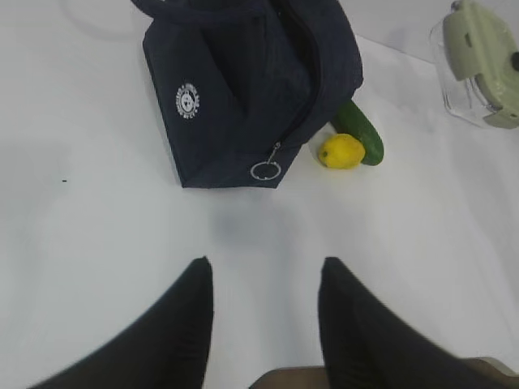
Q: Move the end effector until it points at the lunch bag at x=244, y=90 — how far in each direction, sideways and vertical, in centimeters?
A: Left by 1.7 cm, up by 2.7 cm.
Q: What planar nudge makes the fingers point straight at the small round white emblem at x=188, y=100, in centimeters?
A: Left by 7.5 cm, up by 0.8 cm.
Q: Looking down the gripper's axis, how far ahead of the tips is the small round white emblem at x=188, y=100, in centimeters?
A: 30.0 cm.
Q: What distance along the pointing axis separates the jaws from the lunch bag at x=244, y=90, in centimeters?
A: 23.8 cm.
